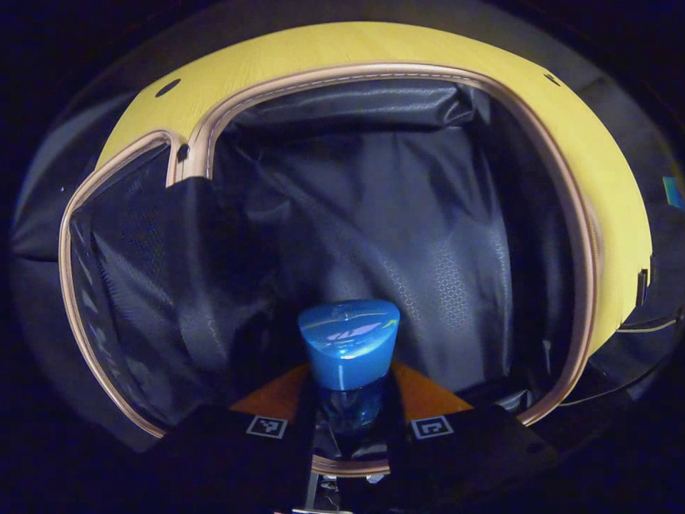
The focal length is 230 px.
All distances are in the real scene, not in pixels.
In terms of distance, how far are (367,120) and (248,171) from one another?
96 mm

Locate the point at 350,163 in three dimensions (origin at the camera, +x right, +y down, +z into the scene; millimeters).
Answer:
(5, -78, 158)

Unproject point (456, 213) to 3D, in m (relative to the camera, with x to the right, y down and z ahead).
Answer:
(0.082, -0.036, 0.150)

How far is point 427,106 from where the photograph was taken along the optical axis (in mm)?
125

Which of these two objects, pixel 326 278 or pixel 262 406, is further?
pixel 326 278

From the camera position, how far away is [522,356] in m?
0.126

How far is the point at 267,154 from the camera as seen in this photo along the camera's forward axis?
0.158 meters

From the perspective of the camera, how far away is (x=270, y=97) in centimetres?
11.2

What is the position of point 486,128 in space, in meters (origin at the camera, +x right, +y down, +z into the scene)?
(0.108, -0.114, 0.124)

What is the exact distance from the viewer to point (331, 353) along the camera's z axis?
0.085 m

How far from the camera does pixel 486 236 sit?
5.71 inches

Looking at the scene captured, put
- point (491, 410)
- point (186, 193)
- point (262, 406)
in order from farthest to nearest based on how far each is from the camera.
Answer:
point (186, 193) → point (262, 406) → point (491, 410)

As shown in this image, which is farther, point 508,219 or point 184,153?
point 508,219

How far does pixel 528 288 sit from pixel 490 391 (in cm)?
10.2

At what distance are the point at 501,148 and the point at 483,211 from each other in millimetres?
60

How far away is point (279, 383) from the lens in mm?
104

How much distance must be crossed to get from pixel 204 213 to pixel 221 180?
0.032 meters

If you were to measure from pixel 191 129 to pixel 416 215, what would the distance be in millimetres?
166

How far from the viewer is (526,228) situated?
12.2 cm

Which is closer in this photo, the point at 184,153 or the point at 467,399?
the point at 184,153

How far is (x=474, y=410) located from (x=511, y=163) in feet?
0.566

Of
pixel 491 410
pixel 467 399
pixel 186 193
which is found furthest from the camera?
pixel 467 399

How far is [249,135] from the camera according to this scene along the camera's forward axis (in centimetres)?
13.5
